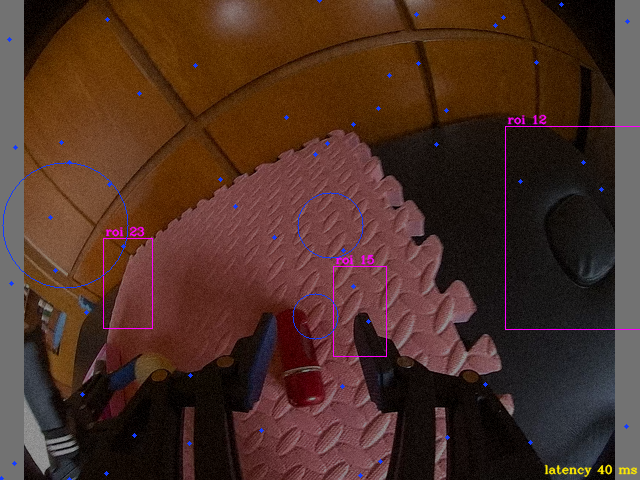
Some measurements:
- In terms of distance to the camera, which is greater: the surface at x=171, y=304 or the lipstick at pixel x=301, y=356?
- The surface at x=171, y=304.
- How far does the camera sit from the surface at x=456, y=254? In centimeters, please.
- 15.9 cm.
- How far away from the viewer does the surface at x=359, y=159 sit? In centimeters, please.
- 26.9 cm.
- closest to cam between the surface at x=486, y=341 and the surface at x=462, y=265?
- The surface at x=486, y=341.
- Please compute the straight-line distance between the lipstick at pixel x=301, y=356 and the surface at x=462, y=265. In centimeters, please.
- 13.9 cm.
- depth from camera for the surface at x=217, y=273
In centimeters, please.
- 25.6 cm.
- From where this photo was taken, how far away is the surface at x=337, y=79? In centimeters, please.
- 27.0 cm.
